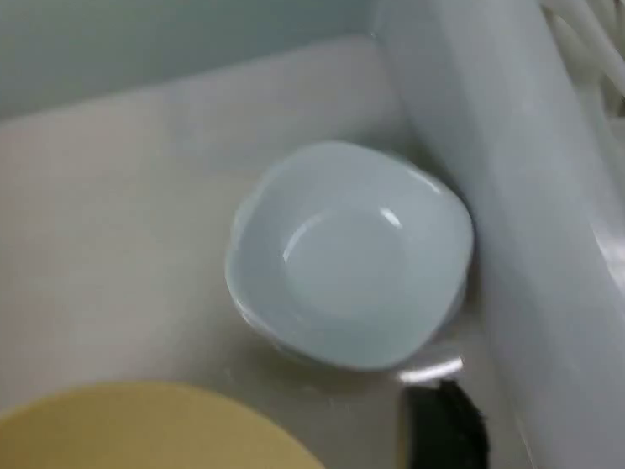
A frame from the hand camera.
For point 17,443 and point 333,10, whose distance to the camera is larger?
The farther one is point 333,10.
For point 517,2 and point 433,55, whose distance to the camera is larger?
The farther one is point 433,55.
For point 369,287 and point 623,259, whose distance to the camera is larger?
The farther one is point 369,287.
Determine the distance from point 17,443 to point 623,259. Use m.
Best guess: 0.271 meters.
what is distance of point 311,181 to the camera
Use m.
The camera is 0.447 meters from point 311,181.
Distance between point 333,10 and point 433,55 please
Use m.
I get 0.086 meters.
